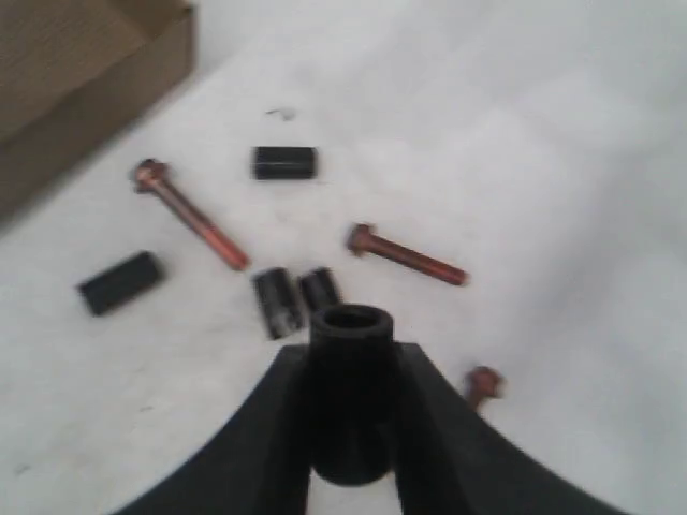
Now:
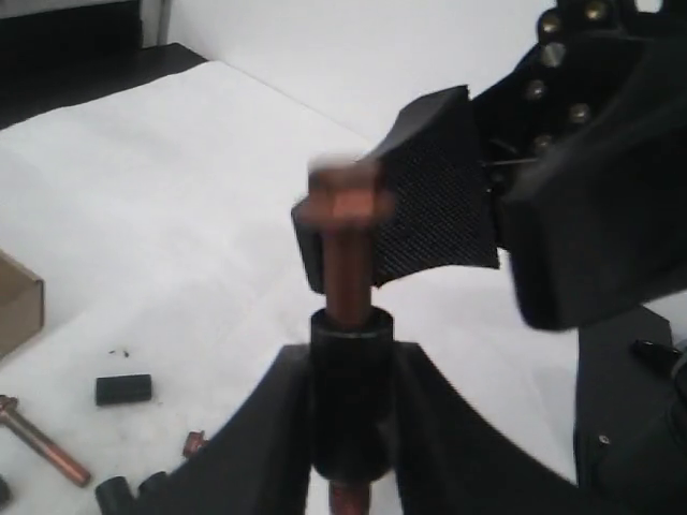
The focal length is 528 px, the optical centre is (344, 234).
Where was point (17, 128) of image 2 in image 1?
out of view
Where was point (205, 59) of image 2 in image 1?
out of view
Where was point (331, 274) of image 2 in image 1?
moved
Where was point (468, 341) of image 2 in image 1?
[555, 176]
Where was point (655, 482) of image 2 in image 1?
out of view
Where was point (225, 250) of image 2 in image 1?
[279, 44]
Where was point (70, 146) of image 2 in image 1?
out of view
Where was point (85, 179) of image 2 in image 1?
out of view
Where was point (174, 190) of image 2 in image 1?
out of view
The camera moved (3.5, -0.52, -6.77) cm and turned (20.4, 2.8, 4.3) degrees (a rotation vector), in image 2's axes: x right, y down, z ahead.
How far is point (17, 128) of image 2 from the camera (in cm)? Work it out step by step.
In image 1: out of view, so can't triangulate
Depth ≈ 51.2 cm
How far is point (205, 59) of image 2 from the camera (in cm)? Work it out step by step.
In image 1: out of view, so can't triangulate
Depth ≈ 73.9 cm
